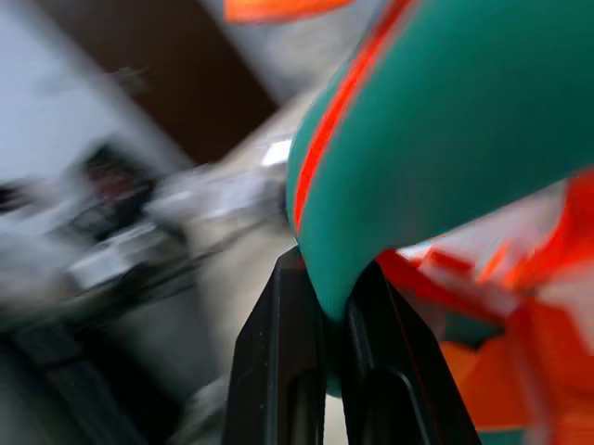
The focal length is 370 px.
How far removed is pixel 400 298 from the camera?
0.07 m

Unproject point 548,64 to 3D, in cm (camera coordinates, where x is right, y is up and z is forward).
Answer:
(4.6, 2.8, 6.4)

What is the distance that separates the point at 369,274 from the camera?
0.07 m

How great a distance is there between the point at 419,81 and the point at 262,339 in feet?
0.17

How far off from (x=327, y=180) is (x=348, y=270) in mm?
17

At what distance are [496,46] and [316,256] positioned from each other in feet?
0.16

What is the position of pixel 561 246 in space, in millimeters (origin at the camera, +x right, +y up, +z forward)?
(167, -15, 225)

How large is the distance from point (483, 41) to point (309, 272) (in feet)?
0.17

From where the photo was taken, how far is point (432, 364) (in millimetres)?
61

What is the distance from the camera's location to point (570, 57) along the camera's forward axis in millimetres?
64

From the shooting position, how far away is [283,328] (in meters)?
0.06

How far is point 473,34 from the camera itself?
0.203ft

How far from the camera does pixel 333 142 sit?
0.06m

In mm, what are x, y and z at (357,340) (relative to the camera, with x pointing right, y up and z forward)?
(11, -20, 62)

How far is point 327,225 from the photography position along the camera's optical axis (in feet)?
0.21

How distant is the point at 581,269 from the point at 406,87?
223 millimetres

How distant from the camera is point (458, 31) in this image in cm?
6.2
